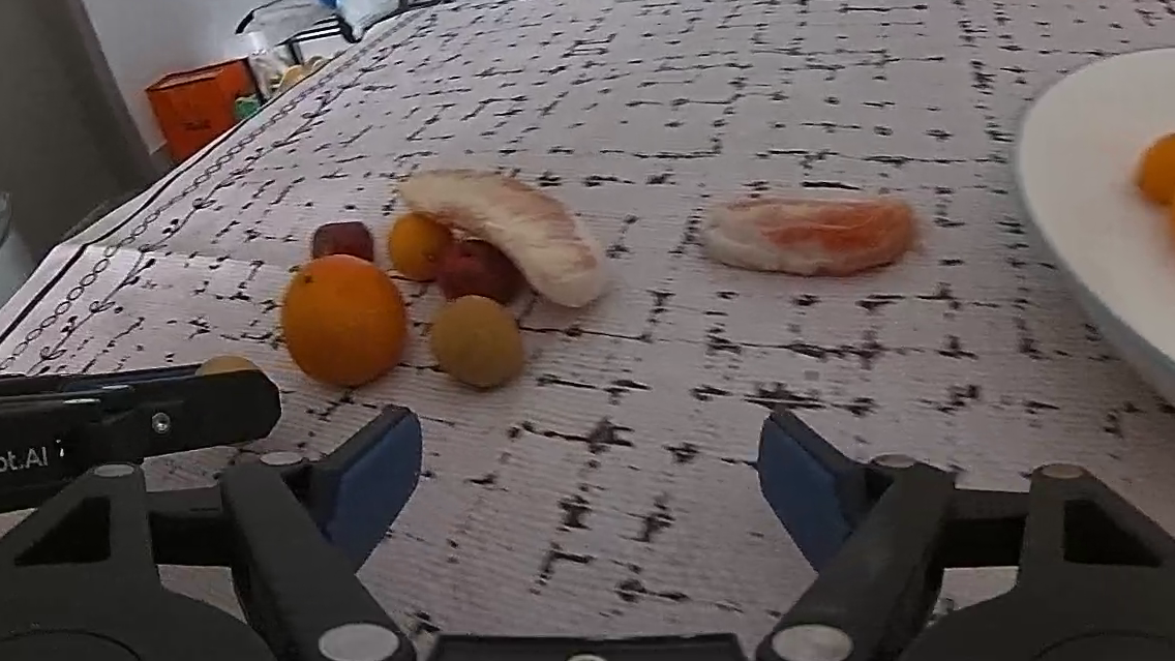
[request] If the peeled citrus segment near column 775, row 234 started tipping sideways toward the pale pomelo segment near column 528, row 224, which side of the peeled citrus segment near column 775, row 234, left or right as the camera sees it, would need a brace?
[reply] left
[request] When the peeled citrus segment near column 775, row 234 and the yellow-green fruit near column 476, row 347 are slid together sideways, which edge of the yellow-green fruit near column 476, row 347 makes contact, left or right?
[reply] right
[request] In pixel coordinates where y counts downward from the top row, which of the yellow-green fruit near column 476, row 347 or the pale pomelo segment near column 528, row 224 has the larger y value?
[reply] the yellow-green fruit
